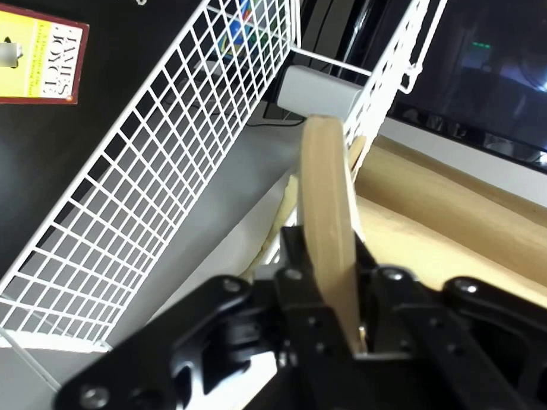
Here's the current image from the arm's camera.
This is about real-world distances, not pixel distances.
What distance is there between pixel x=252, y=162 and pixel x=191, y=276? About 17.5 inches.
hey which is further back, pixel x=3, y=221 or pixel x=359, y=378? I think pixel x=3, y=221.
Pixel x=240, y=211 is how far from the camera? 40.6 inches, roughly.
